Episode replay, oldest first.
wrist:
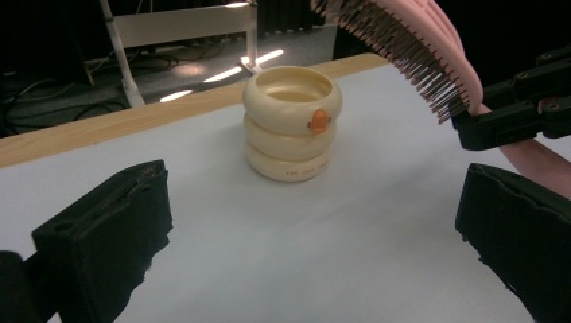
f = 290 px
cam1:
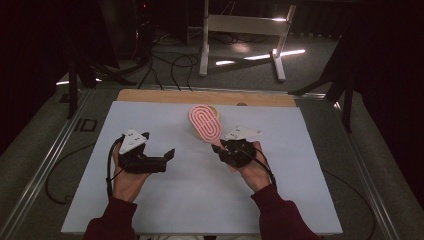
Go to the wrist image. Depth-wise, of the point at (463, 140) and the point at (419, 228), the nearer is the point at (463, 140).
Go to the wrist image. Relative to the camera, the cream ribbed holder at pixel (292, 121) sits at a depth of 26.9 centimeters.
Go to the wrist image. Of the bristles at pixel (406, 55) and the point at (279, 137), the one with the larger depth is the point at (279, 137).
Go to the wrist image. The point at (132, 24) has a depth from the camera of 144.8 centimeters.
